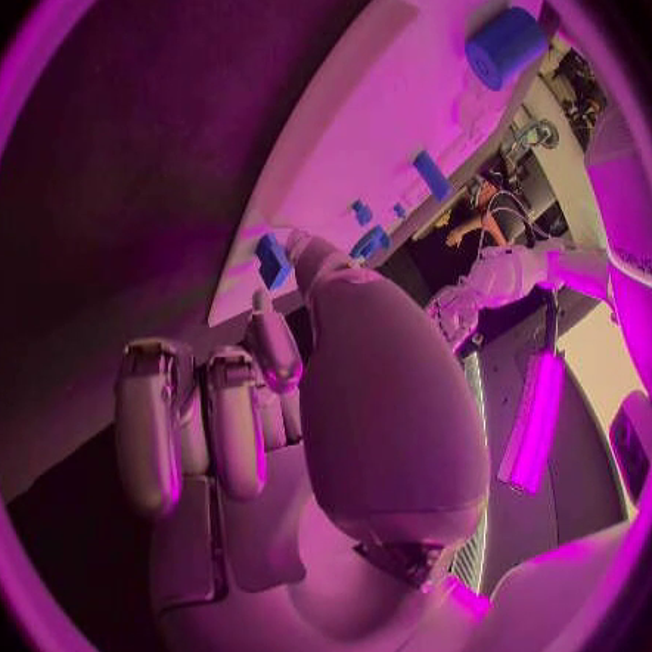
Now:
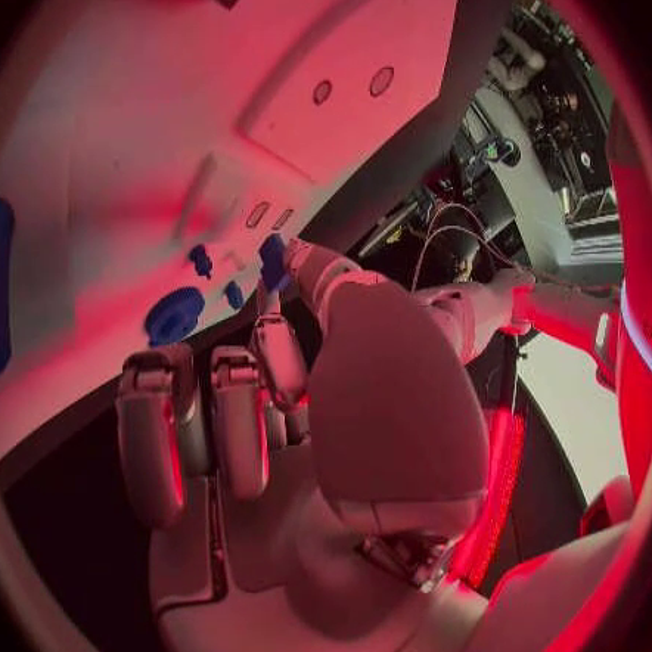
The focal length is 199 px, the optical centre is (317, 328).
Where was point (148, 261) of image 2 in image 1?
[391, 202]
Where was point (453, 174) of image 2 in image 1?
[501, 164]
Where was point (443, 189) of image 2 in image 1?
[491, 175]
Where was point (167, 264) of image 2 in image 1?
[390, 207]
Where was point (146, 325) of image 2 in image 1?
[356, 243]
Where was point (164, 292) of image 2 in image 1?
[375, 224]
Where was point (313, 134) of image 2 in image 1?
[452, 160]
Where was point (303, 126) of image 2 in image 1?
[452, 158]
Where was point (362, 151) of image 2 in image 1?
[459, 163]
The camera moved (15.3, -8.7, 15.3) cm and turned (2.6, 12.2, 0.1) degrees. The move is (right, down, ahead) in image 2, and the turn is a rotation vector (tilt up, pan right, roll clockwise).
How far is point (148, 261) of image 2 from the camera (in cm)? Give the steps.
Match in image 1: (391, 202)
Lens distortion: too large to triangulate
Depth by eye ~ 9.7 cm
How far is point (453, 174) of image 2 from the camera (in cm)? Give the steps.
Match in image 1: (501, 164)
Lens distortion: too large to triangulate
Depth by eye ~ 40.8 cm
